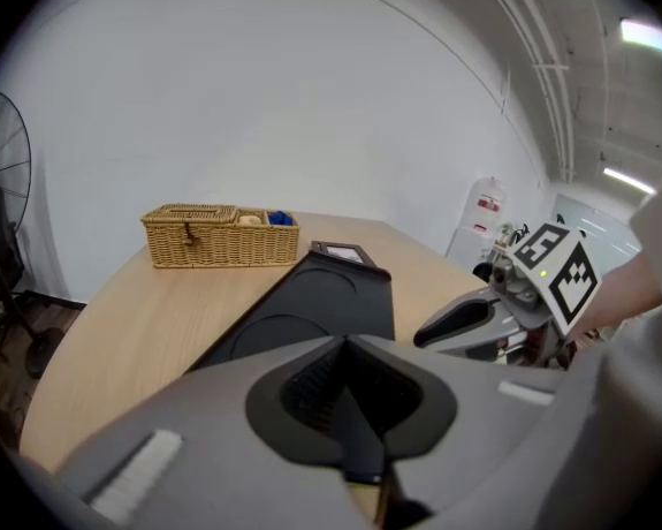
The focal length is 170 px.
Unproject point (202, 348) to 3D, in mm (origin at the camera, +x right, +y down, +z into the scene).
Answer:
(-154, 101, 172)

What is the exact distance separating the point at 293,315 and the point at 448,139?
4.516 feet

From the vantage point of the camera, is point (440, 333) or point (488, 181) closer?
point (440, 333)

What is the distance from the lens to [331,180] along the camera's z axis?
32.23 inches

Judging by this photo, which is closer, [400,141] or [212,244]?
[212,244]

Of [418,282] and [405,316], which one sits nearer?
[405,316]

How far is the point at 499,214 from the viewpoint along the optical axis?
980 mm

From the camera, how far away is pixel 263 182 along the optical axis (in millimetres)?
733

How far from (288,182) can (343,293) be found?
0.736 meters

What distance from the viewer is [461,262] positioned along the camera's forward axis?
1248mm

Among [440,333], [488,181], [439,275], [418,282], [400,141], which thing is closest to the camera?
[440,333]

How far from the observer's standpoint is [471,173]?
1016mm

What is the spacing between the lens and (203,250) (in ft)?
0.945

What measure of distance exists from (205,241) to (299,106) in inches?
29.16

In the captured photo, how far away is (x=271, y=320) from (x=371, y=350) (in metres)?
0.102

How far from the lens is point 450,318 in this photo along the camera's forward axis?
0.176 meters

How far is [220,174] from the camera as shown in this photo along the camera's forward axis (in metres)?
0.653

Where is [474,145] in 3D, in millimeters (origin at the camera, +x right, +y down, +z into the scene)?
(1099, -901, 900)

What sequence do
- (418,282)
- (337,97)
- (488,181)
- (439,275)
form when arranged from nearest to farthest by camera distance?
(418,282), (439,275), (337,97), (488,181)

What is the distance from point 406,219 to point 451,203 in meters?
0.453

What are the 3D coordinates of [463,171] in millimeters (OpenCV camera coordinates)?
(996, -698, 991)

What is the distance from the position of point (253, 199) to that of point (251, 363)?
84.3cm

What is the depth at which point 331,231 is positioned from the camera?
648 mm
